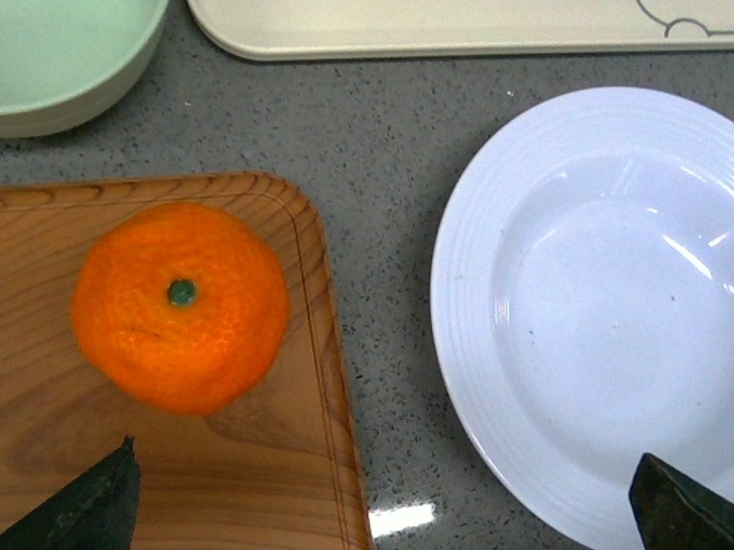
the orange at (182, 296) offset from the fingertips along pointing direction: 3.4 inches
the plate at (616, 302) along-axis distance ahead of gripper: 7.4 inches
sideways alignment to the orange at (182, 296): left 2.1 inches
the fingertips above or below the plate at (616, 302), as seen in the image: below
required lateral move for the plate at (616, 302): right
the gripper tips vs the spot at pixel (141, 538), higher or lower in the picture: higher
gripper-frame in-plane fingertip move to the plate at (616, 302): right 5.3 inches, then down 2.1 inches
